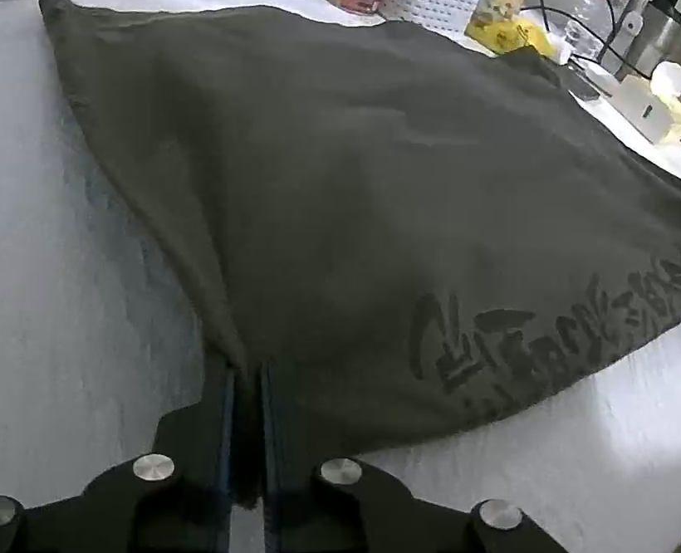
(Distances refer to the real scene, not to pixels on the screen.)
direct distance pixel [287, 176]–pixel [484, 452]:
133 mm
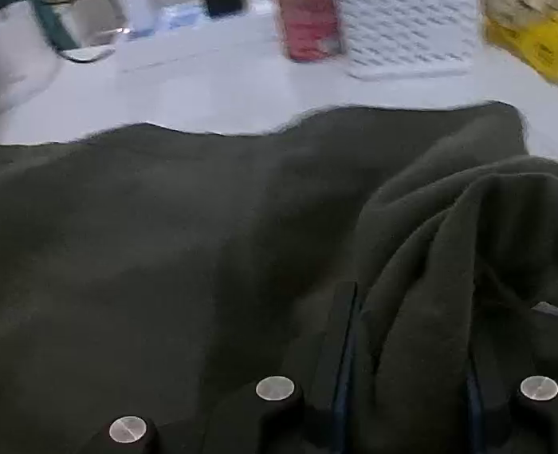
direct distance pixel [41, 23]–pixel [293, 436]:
531 mm
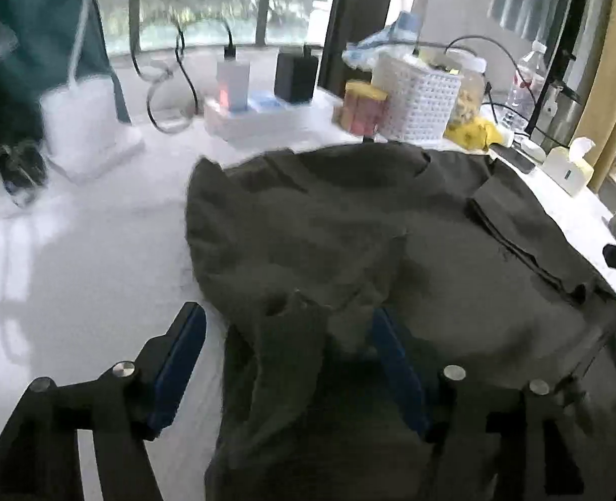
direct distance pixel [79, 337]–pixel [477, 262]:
310 mm
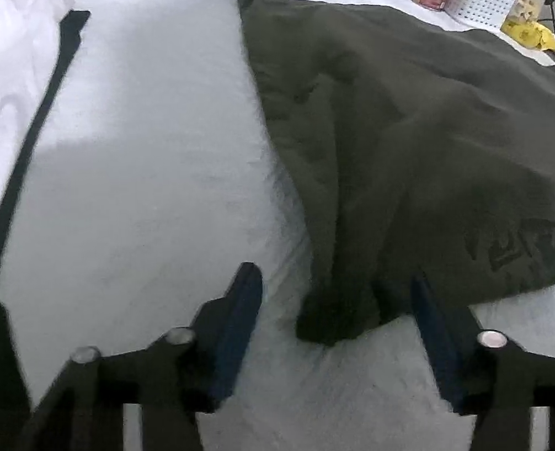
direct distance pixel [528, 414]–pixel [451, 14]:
530 mm
